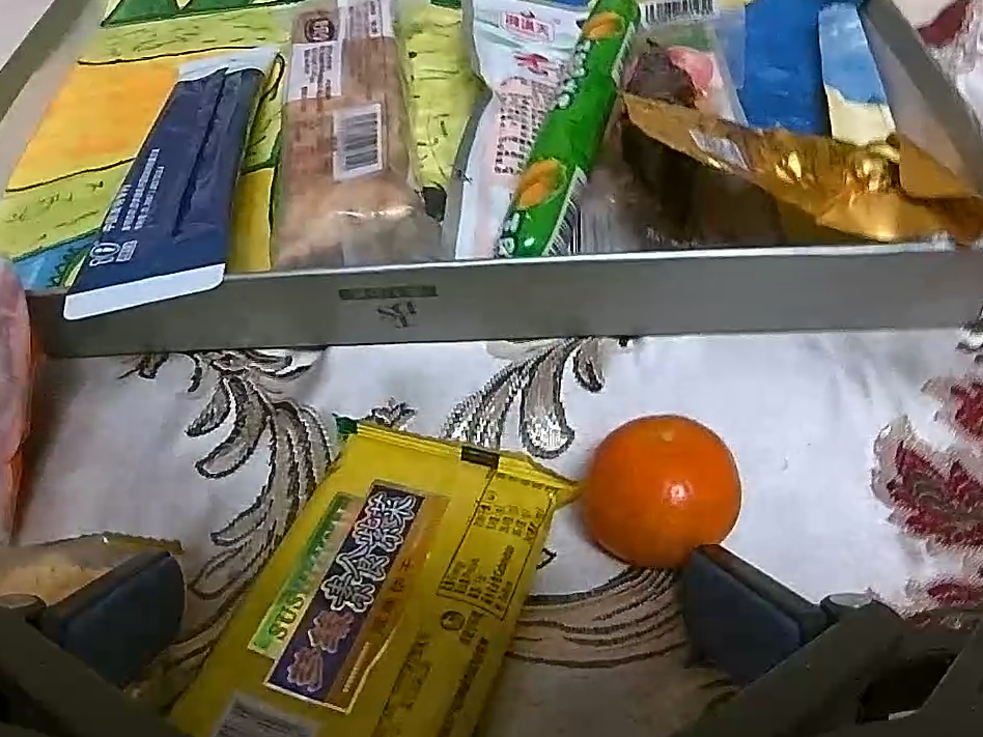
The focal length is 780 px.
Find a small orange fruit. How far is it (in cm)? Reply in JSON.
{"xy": [663, 485], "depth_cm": 14.5}
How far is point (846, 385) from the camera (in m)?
0.17
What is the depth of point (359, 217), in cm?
19.2
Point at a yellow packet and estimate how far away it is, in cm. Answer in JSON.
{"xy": [369, 640], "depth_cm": 13.4}
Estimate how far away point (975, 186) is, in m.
0.17
